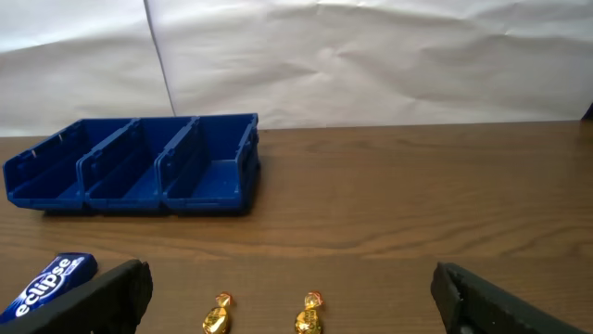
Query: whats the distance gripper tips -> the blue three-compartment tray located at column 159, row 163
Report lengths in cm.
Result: 30.7 cm
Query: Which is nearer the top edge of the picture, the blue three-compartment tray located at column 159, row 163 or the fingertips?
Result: the blue three-compartment tray located at column 159, row 163
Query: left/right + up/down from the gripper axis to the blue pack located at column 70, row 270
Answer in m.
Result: left by 0.220 m; down by 0.150 m
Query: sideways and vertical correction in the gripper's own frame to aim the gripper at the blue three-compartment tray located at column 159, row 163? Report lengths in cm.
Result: left by 16.5 cm; down by 9.0 cm
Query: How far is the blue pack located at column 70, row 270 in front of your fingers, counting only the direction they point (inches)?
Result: 5.2 in
